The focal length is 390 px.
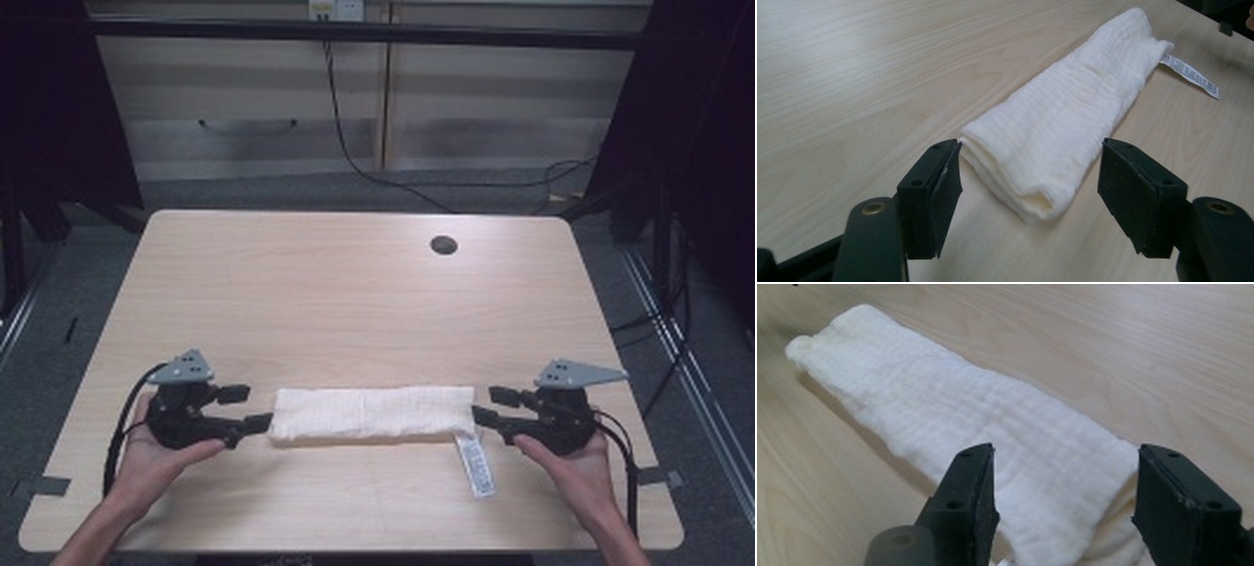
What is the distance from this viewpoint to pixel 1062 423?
18.0cm

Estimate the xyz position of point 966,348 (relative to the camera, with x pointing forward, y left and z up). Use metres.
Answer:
(0.283, 0.027, 0.054)

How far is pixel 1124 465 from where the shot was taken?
161 mm

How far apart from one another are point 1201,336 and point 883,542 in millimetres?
231

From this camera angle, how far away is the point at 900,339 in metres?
0.278

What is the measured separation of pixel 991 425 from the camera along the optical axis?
195 millimetres

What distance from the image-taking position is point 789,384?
1.014 feet

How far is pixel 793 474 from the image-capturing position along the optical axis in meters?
0.237

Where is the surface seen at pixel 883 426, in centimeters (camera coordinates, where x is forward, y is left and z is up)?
(22.3, 6.8, -0.1)

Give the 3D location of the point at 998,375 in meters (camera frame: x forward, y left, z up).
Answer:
(0.216, 0.003, 0.027)

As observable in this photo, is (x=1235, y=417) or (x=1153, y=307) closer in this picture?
(x=1235, y=417)

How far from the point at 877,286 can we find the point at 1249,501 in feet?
1.213

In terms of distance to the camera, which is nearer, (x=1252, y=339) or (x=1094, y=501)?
(x=1094, y=501)

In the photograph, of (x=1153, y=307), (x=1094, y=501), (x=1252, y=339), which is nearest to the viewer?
(x=1094, y=501)

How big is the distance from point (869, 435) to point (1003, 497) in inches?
4.43

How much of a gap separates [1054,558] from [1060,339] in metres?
0.159

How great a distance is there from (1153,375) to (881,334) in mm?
192

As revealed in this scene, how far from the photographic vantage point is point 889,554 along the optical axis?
65 mm

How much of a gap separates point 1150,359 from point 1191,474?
16.6cm

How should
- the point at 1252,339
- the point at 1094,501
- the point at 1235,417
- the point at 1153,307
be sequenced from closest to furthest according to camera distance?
1. the point at 1094,501
2. the point at 1235,417
3. the point at 1252,339
4. the point at 1153,307

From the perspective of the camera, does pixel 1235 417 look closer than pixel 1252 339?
Yes

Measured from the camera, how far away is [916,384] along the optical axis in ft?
0.765

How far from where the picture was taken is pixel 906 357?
0.849ft
